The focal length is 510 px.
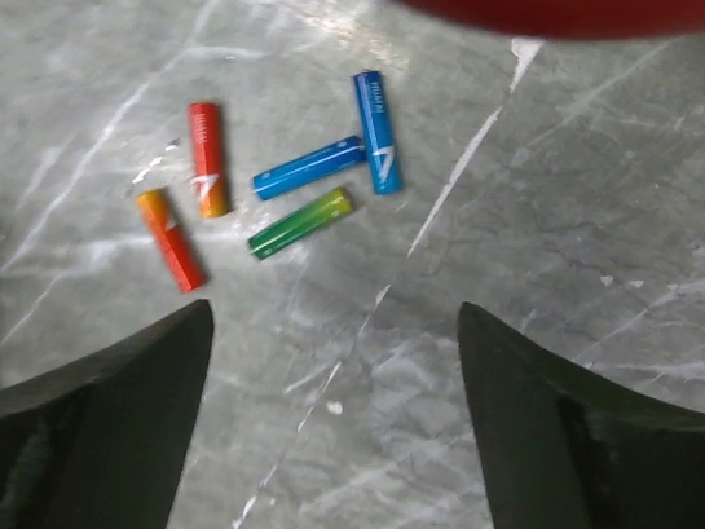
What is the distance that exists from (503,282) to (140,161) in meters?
0.151

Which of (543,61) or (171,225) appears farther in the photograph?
(171,225)

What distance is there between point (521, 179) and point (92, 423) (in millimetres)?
156

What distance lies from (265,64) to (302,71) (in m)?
0.014

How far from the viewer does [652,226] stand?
0.598 feet

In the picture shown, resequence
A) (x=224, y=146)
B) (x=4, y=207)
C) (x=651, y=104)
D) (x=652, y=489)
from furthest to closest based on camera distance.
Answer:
(x=4, y=207) > (x=224, y=146) > (x=651, y=104) > (x=652, y=489)

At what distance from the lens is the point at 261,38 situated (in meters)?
0.182

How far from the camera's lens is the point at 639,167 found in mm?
177

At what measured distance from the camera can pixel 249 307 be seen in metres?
0.214

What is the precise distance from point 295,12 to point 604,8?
0.104 meters

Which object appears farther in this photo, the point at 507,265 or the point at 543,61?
the point at 507,265

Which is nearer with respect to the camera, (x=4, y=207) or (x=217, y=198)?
(x=217, y=198)

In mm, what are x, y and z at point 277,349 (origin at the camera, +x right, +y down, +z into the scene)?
(-32, 36, 217)

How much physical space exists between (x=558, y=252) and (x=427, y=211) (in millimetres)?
51

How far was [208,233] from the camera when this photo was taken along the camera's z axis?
20.6 cm

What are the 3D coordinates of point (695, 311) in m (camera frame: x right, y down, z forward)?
(0.128, 0.017, 0.189)

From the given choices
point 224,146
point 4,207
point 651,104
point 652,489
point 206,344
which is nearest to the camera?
point 652,489

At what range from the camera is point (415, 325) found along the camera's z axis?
0.675 ft

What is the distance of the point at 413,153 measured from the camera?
18.6 centimetres

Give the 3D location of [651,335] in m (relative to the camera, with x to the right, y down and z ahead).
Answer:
(0.114, 0.027, 0.194)

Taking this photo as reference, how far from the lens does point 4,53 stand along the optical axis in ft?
0.645

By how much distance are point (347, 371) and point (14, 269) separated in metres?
0.155

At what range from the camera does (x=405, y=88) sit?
0.591 ft
